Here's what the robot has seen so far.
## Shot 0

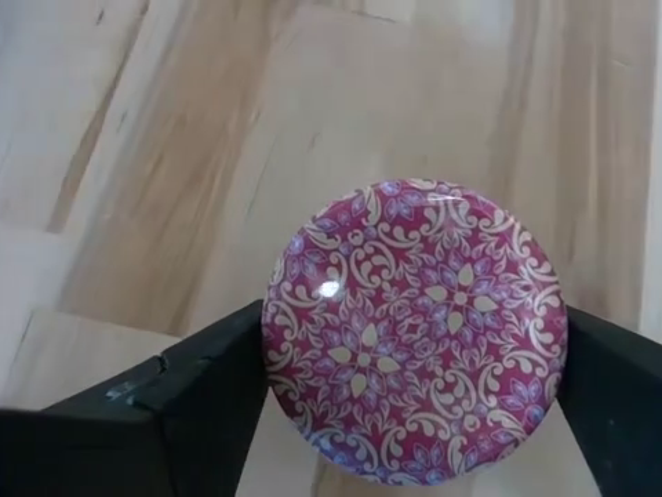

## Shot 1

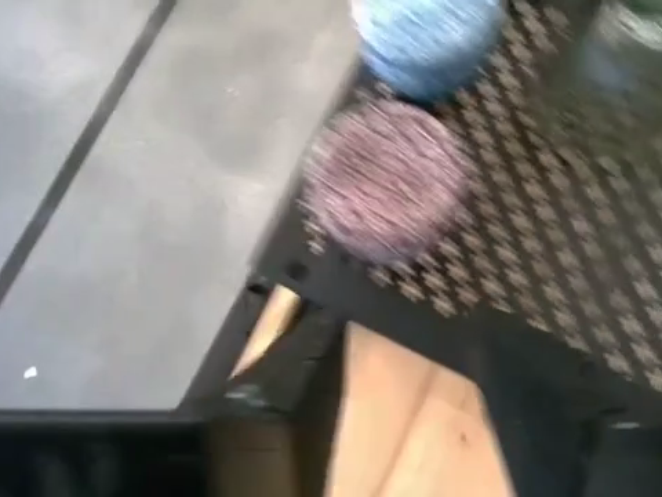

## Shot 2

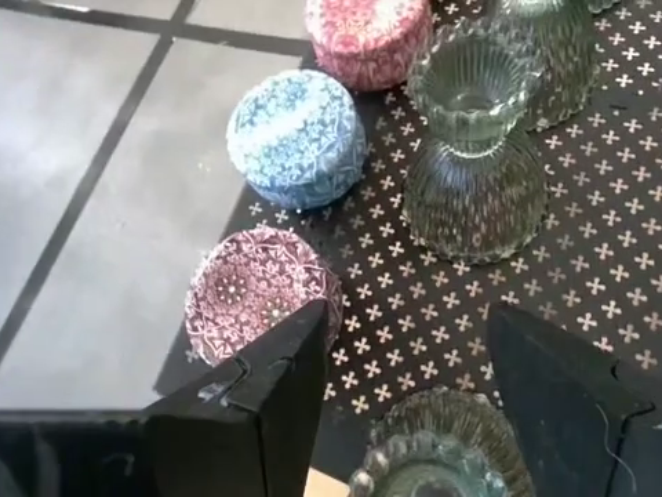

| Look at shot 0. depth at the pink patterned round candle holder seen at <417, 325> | 8.5 centimeters |
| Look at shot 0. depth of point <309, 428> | 8.9 centimeters |
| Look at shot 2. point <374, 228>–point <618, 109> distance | 16.0 centimeters |
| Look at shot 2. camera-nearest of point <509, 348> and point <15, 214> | point <509, 348> |
